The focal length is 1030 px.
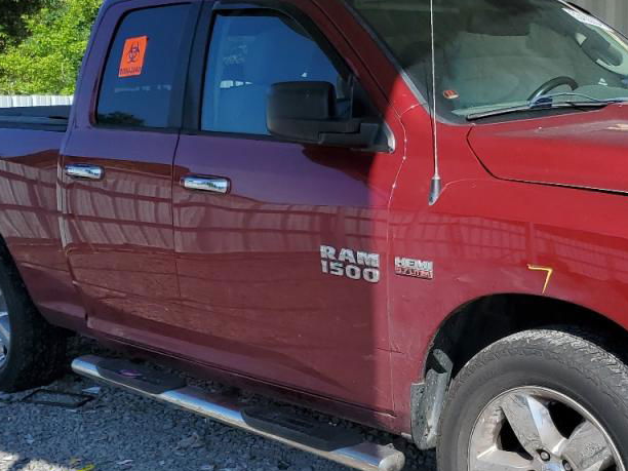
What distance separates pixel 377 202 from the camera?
11.5 feet

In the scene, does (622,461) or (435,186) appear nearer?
(622,461)

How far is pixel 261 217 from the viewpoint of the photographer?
3923 mm

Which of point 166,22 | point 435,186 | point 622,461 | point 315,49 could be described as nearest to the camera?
point 622,461

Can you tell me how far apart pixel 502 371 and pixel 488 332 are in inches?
16.7

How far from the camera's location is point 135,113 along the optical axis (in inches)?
190

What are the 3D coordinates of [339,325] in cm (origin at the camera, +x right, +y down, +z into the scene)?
(9, 32, 367)

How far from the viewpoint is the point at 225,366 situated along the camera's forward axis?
170 inches

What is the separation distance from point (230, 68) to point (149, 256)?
0.88 metres

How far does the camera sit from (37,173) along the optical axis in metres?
5.34

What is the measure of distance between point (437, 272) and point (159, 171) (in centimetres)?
162

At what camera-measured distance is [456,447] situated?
10.7 feet

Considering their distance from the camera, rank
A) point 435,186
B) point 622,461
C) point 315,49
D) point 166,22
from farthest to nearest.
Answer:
point 166,22, point 315,49, point 435,186, point 622,461

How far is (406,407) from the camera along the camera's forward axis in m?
3.49

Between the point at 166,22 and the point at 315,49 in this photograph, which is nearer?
the point at 315,49

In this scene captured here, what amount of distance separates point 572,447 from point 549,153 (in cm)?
88

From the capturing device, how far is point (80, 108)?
5.19m

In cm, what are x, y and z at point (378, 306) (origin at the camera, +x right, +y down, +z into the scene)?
(22, 24, 350)

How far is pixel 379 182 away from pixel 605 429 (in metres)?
1.16

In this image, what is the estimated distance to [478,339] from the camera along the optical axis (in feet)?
11.6

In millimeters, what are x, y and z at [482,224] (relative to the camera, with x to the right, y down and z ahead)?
(515, -36, 3133)

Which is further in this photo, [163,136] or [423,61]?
[163,136]

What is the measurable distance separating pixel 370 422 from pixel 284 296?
57 centimetres
